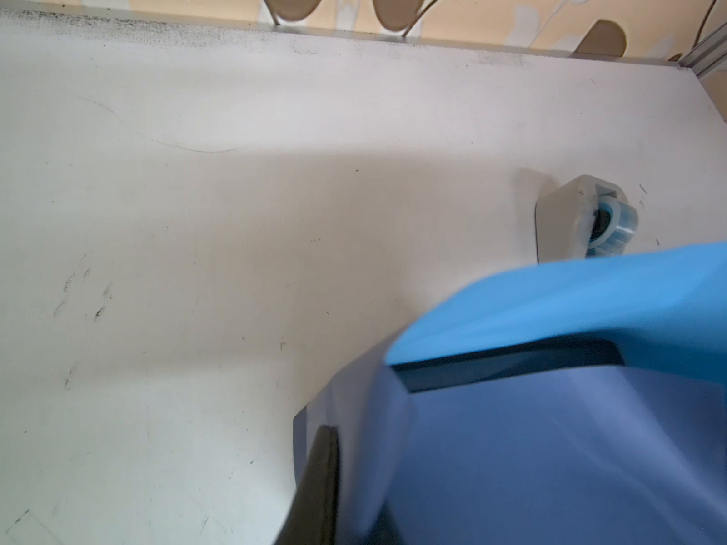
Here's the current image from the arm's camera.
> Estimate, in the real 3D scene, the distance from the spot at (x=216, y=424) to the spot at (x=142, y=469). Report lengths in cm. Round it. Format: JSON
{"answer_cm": 5}
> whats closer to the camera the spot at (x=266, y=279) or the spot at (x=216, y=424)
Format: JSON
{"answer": "spot at (x=216, y=424)"}
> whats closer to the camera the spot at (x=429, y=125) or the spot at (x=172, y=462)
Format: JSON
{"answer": "spot at (x=172, y=462)"}
